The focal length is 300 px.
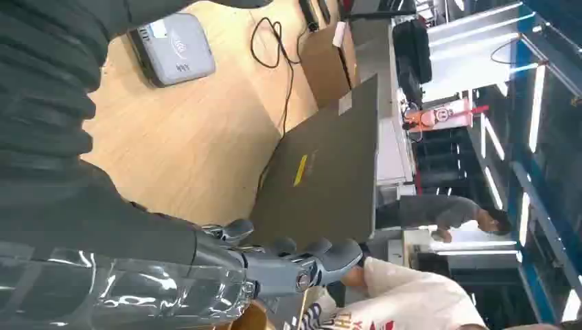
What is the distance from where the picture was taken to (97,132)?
0.982 feet

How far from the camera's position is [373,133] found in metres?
0.410

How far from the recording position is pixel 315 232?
1.191 feet

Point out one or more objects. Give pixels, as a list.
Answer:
- sensor (175, 49)
